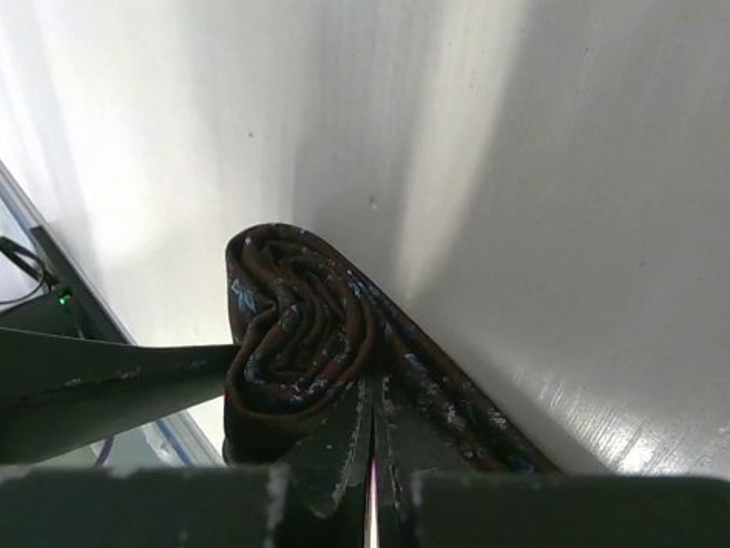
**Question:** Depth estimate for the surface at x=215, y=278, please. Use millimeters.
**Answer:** 256 mm

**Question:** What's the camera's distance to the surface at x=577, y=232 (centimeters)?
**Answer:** 11.0 cm

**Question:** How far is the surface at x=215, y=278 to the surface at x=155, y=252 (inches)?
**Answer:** 2.7 in

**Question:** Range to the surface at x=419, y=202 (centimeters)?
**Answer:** 14.1 cm

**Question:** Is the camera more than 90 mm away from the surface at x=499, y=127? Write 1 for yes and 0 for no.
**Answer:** 1

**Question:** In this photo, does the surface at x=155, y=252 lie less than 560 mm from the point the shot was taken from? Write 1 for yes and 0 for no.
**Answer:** 1

